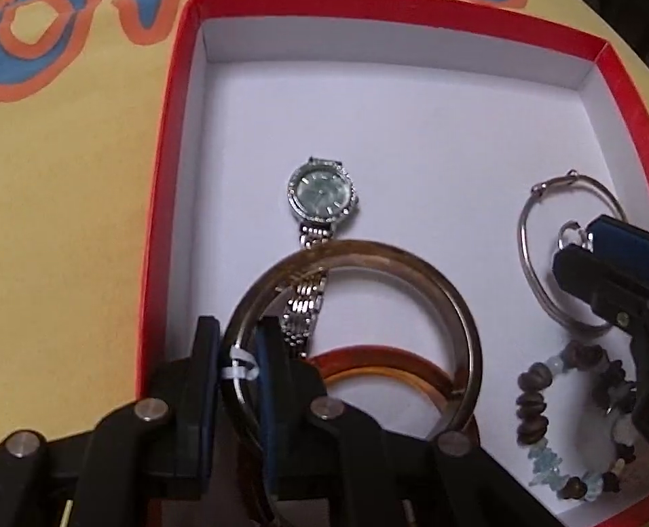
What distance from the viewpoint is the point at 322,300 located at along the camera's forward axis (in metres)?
0.131

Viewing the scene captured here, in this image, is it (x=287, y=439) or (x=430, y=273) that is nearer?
(x=287, y=439)

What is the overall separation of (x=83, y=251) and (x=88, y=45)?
105mm

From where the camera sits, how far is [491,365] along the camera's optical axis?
0.133m

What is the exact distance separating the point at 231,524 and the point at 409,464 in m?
0.063

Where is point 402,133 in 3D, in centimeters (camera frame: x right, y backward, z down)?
(3.2, -15.7, -5.0)

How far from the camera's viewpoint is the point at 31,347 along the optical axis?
108 mm

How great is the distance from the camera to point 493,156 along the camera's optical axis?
16.1 centimetres

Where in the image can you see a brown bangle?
[447,298]

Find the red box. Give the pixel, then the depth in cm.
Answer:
[169, 142], 10.8 cm

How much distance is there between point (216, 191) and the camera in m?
0.136

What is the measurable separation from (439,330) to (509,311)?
0.099ft

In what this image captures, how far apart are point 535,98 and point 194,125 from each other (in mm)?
162

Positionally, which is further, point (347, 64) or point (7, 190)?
point (347, 64)

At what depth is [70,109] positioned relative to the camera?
0.138 meters

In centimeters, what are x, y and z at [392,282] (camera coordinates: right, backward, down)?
(2.2, -13.7, 0.6)

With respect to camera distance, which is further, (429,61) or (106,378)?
(429,61)

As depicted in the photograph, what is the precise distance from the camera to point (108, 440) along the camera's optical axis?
0.064m

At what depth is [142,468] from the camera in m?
0.064
